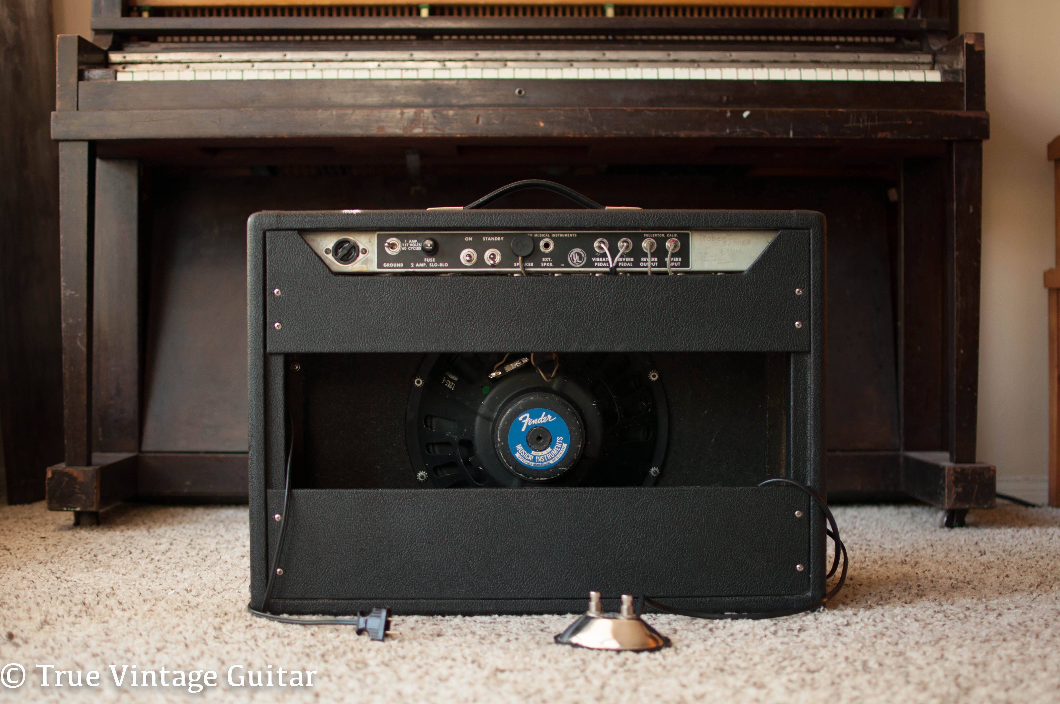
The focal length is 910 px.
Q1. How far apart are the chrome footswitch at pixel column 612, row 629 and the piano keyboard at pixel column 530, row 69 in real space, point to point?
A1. 86.5 centimetres

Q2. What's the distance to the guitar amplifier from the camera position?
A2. 104.1 centimetres

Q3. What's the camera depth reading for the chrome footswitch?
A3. 91.5 centimetres

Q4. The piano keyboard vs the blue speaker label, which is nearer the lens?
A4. the blue speaker label

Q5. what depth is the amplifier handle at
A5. 104.4 centimetres

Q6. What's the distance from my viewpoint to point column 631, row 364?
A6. 112.0 centimetres

